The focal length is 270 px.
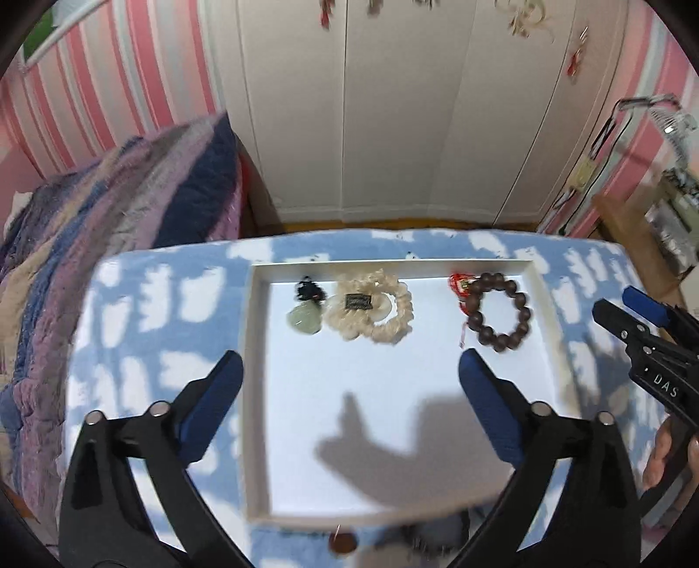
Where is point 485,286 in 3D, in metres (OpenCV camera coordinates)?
(0.155, 0.009, 0.281)

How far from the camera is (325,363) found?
242mm

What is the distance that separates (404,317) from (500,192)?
3.814 feet

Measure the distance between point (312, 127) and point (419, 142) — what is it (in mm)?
401

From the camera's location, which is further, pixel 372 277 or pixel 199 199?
pixel 199 199

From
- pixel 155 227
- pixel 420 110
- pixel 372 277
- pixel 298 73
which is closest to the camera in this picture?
pixel 372 277

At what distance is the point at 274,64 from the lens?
612 mm

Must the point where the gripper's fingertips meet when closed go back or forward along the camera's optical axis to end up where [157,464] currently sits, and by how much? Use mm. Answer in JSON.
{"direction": "back", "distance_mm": 89}

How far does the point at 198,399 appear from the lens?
7.1 centimetres

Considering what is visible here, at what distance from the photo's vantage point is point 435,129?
33.85 inches

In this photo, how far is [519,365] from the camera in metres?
0.244

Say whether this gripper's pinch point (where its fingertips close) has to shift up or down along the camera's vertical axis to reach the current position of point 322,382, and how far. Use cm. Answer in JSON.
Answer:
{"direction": "down", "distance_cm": 6.0}

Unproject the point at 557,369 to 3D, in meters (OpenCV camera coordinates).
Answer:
(0.236, 0.103, 0.226)

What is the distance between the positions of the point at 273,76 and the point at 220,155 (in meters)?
0.316

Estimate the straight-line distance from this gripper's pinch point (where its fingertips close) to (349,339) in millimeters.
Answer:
126

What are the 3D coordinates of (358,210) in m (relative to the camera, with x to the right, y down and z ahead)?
(0.038, -0.306, 1.179)

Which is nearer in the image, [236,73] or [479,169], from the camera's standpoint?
[236,73]

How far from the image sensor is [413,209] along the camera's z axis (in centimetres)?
120.3

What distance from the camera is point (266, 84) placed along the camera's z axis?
0.668 m

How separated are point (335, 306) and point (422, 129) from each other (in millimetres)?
881

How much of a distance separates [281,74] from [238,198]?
433 mm

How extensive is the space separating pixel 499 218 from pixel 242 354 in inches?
55.45

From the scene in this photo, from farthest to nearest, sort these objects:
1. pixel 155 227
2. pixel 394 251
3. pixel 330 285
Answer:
1. pixel 155 227
2. pixel 394 251
3. pixel 330 285

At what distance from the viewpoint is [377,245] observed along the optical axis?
31.3 centimetres

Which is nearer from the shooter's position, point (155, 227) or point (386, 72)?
point (155, 227)

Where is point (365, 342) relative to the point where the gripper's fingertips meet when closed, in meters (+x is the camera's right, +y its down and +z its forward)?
(0.016, 0.026, 0.124)

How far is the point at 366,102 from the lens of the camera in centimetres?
76.3
